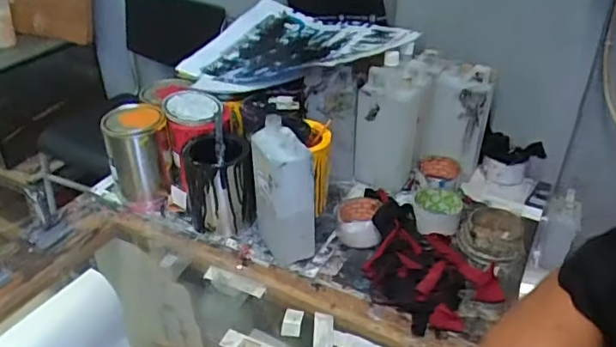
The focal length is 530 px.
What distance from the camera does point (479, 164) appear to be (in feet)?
3.36

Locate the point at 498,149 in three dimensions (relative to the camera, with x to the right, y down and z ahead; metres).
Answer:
(0.367, -0.045, 1.030)

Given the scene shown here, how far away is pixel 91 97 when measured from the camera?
1295 millimetres

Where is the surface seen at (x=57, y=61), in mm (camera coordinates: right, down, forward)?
(-598, -268, 1280)

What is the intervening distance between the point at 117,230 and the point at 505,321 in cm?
69.0

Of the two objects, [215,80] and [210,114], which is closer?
[210,114]

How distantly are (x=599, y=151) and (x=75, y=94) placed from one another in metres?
1.20

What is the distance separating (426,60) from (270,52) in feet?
0.99

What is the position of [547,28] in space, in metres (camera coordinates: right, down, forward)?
(0.470, -0.283, 1.047)

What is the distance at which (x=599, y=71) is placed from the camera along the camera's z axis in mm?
1075

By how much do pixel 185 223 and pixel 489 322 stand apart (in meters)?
0.49

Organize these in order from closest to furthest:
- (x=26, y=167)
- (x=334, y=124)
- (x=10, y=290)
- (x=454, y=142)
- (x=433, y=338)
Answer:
(x=433, y=338)
(x=10, y=290)
(x=334, y=124)
(x=454, y=142)
(x=26, y=167)

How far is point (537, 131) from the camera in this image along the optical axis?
123.1 centimetres

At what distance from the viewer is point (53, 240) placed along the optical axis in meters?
0.86

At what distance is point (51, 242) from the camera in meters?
0.86

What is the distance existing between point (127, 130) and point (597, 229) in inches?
33.79

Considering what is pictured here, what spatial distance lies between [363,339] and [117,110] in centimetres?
54.7

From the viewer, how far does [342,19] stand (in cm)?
109.1

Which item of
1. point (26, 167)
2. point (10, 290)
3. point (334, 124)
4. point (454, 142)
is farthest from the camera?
point (26, 167)

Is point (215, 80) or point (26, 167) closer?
point (215, 80)

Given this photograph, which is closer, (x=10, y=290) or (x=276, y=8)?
(x=10, y=290)

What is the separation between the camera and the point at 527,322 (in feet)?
1.20

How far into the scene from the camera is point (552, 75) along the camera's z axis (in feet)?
3.71
